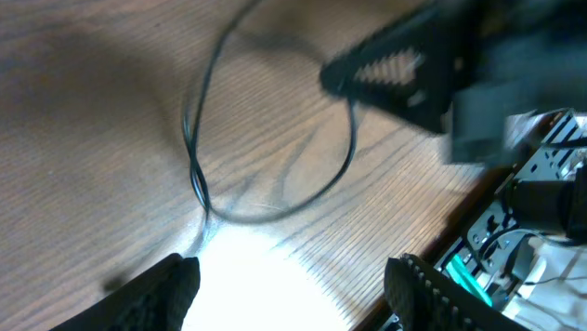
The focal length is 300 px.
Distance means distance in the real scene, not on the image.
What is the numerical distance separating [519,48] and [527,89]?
0.02 metres

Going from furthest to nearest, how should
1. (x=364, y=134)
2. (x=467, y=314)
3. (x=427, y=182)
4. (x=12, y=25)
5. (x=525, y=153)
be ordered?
(x=525, y=153)
(x=427, y=182)
(x=364, y=134)
(x=12, y=25)
(x=467, y=314)

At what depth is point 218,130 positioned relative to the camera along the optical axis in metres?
0.29

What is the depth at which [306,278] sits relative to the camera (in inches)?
12.19

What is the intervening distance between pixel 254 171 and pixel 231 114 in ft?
0.20

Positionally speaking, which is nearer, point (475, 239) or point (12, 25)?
point (12, 25)

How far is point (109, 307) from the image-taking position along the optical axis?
0.202 ft

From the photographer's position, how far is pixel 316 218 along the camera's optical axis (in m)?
0.32

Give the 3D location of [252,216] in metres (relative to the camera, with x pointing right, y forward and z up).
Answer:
(-0.040, 0.293, -0.049)

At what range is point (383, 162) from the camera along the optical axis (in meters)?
0.35

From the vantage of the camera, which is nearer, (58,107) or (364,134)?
(58,107)

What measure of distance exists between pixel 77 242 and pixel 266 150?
17.7 centimetres

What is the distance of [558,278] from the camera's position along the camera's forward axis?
1.59 metres

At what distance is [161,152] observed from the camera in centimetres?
26.7

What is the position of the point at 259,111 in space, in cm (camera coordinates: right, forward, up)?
(-3.4, 30.3, 5.4)

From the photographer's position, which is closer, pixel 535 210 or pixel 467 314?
pixel 467 314

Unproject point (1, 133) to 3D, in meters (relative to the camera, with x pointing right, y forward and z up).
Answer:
(-0.223, 0.228, 0.024)

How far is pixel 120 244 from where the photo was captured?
0.824ft

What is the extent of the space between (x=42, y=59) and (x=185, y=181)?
14.8 cm

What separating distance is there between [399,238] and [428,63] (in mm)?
252

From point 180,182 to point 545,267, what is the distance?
2.12 metres

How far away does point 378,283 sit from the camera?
340 millimetres

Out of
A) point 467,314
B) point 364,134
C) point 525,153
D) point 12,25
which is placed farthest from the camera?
point 525,153
